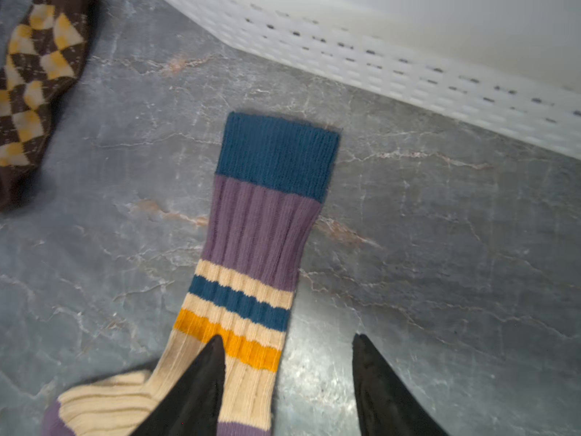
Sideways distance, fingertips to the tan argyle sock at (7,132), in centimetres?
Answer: It's 23.7 centimetres to the left.
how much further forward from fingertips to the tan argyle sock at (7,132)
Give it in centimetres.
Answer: Still 14.7 centimetres.
